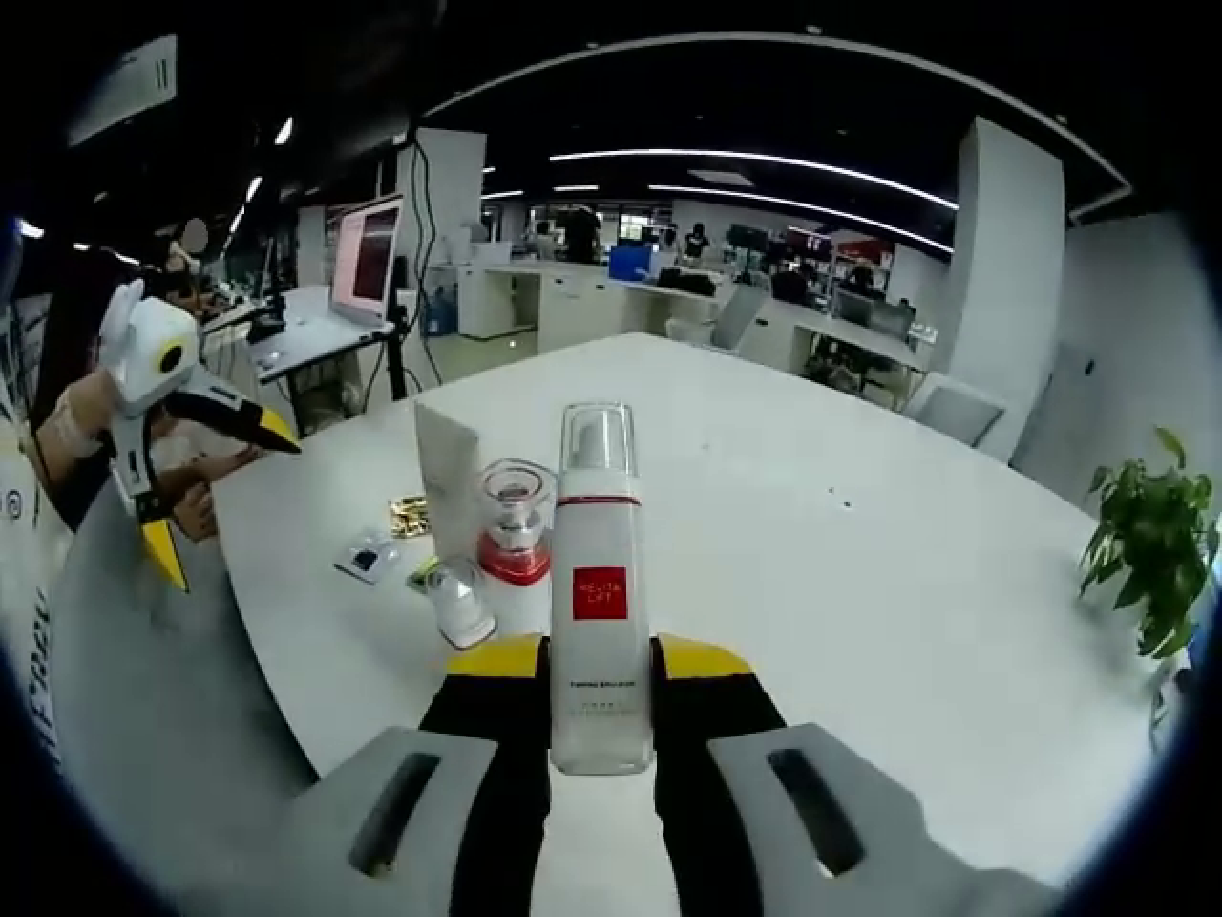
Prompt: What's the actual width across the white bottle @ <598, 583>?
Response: 2.5 centimeters

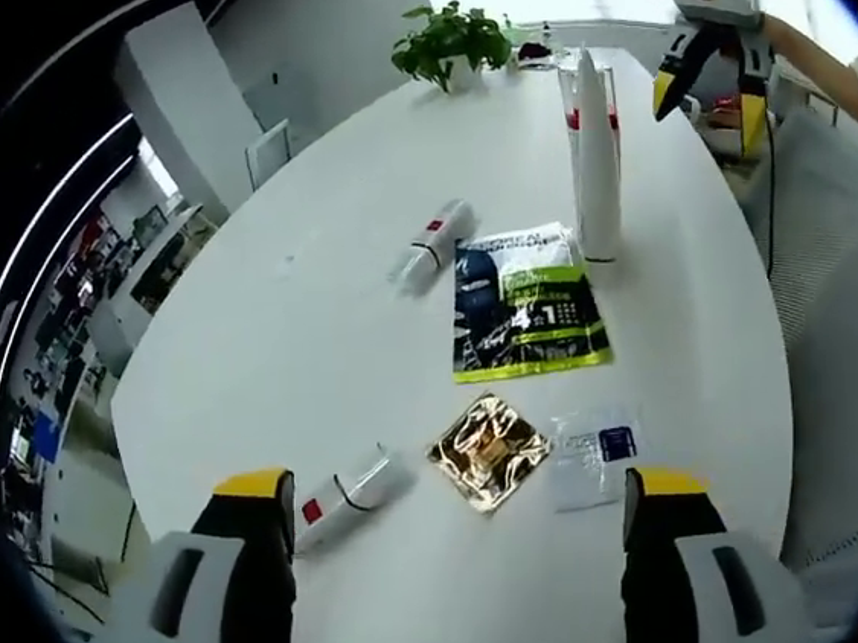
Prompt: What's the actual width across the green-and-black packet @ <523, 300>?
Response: 11.6 centimeters

